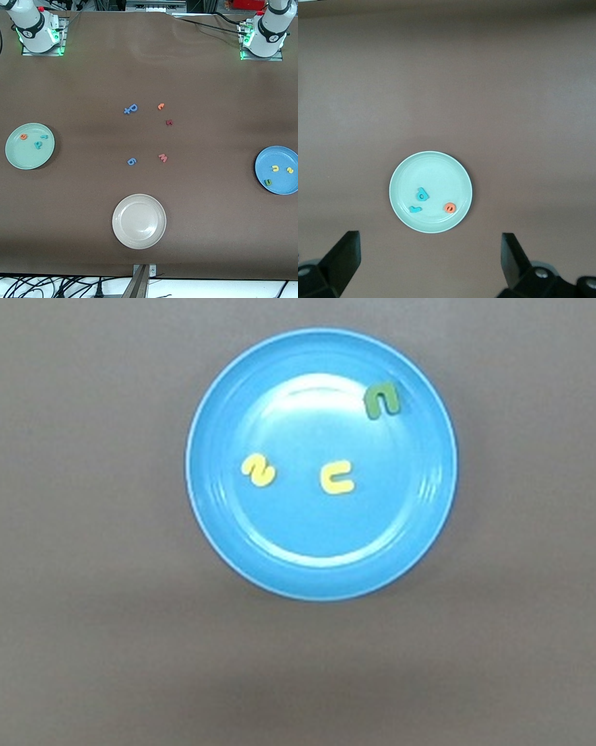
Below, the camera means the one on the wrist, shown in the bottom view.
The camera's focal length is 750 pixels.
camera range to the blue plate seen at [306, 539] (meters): 0.573
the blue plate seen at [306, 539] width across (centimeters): 19.8
